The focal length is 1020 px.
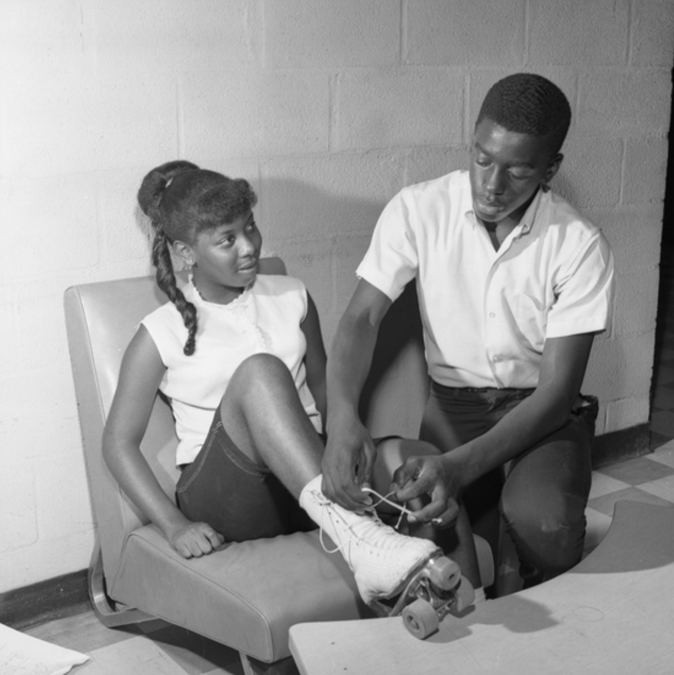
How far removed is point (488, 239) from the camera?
2167 millimetres

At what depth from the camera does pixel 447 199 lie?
2210 millimetres

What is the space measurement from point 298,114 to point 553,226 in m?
0.68

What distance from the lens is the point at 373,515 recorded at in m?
1.80

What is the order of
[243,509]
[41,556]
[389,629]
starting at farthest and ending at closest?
[41,556] → [243,509] → [389,629]

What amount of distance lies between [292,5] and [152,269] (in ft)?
2.24

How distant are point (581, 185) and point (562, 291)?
94cm

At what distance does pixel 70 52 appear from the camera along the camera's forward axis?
208cm

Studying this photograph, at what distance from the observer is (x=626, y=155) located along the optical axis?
3.06 metres

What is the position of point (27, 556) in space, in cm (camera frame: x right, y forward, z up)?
(-70, 231, -49)

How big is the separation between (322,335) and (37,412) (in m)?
0.71

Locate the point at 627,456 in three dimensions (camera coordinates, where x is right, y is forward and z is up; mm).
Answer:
(949, 3337, -390)

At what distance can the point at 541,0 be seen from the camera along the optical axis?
9.13 feet

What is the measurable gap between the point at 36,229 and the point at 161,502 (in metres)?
0.63

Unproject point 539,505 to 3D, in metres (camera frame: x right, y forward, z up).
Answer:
(0.39, 1.98, -0.33)

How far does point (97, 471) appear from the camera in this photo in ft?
6.98

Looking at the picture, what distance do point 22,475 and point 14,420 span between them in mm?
131

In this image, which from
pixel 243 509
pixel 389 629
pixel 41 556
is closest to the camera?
pixel 389 629

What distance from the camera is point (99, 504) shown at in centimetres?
216

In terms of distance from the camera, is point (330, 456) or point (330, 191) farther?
point (330, 191)

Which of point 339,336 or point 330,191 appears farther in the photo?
point 330,191

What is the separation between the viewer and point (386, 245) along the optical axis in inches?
86.3
